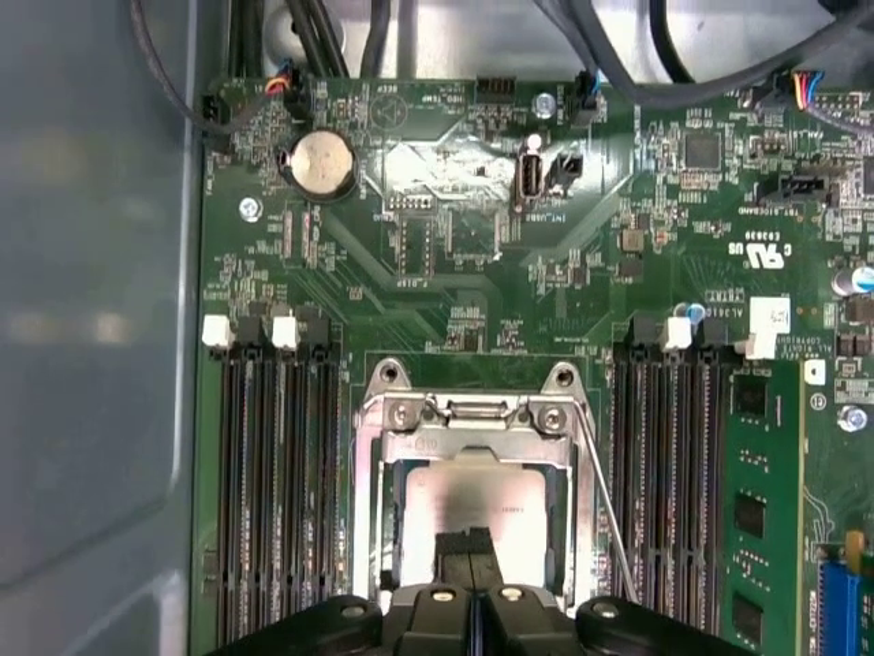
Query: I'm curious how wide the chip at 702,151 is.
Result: Around 0.5 inches, I'd say.
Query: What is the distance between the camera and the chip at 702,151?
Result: Roughly 6.9 inches.
